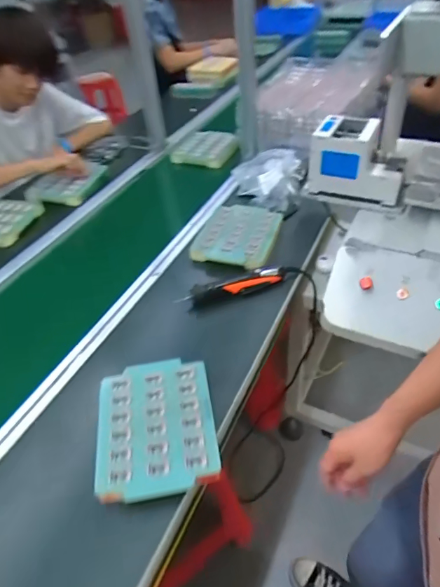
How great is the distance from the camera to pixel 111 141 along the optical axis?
1489mm

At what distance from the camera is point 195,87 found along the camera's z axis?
186.9 centimetres

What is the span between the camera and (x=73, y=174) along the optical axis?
4.130 feet

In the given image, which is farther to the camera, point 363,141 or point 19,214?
point 19,214

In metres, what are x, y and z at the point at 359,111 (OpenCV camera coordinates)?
(0.521, -0.678, 1.563)

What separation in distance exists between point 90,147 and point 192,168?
1.320ft

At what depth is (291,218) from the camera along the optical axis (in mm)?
1085

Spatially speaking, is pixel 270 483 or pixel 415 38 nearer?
pixel 415 38

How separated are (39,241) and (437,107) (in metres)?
1.39

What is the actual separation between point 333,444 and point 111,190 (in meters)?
0.99

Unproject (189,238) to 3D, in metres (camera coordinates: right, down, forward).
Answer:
(-0.077, -0.139, 1.058)

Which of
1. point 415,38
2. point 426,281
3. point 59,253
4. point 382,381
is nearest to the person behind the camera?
point 426,281

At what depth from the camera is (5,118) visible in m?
1.34

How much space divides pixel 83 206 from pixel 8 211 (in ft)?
0.67

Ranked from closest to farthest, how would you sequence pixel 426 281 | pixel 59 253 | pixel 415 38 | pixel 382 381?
1. pixel 426 281
2. pixel 415 38
3. pixel 59 253
4. pixel 382 381

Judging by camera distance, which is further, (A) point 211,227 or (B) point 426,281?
(A) point 211,227

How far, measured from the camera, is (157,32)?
1.91 metres

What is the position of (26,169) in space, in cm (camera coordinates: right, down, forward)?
(-55.8, -35.9, 121.2)

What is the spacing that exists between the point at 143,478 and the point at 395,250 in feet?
2.06

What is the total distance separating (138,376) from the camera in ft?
2.34

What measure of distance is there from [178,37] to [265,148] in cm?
115.2

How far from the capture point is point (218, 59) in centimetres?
202.2

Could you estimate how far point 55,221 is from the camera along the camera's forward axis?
3.859 ft
